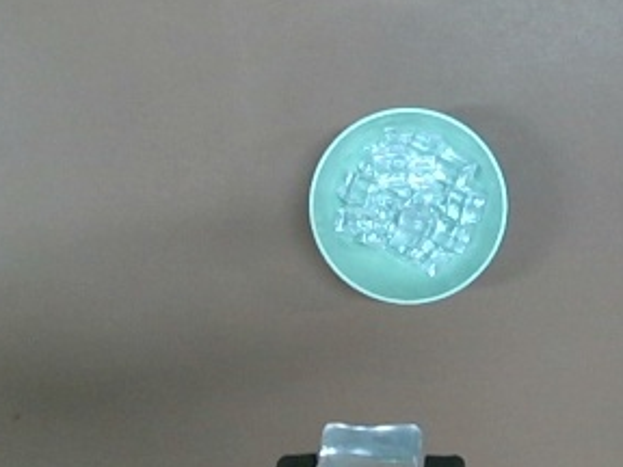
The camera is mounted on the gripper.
Operator: How far into the scene is pixel [582, 414], counting from the camera?
Robot: Approximately 62.0cm
Operator: How far into the scene is pixel [213, 215], counting from the camera?
Robot: Approximately 63.8cm
Operator: How far into the scene is pixel [496, 439], counting from the camera?
Robot: Approximately 63.3cm
Operator: How far into the scene is pixel [16, 5], counting from the camera?
Robot: Approximately 63.3cm
Operator: How far into the scene is pixel [418, 197], counting from the camera?
Robot: Approximately 58.6cm
Operator: How far into the scene is pixel [496, 141], counting from the camera?
Robot: Approximately 59.6cm
Operator: How far does the camera sit from pixel [96, 145]?
Robot: Approximately 64.2cm
Operator: Measure pixel [213, 215] to pixel [16, 5], straight line.
Robot: Approximately 20.8cm
